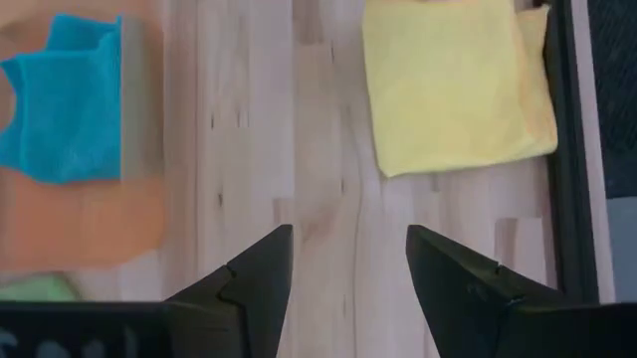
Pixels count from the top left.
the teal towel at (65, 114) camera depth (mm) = 311
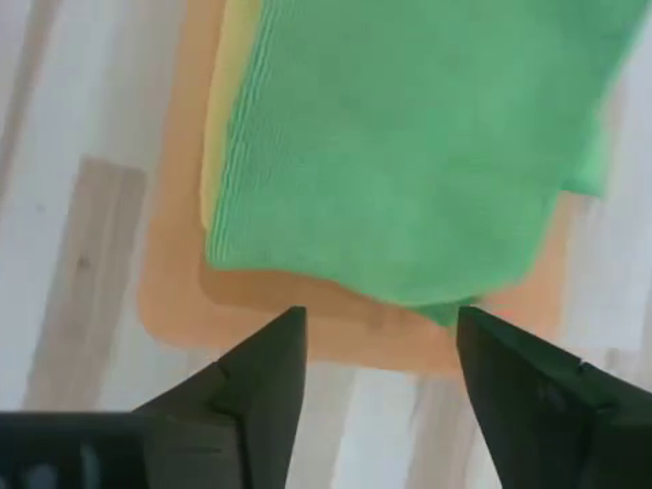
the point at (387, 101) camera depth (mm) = 181
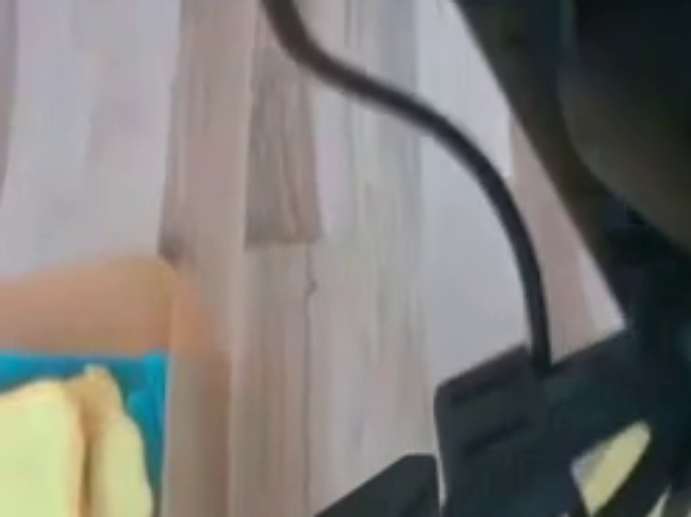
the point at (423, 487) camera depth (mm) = 93
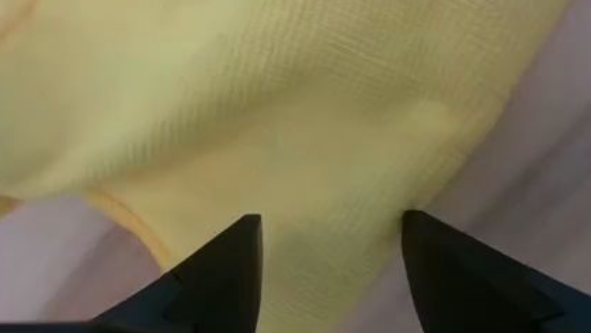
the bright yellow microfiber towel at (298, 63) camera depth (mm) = 105
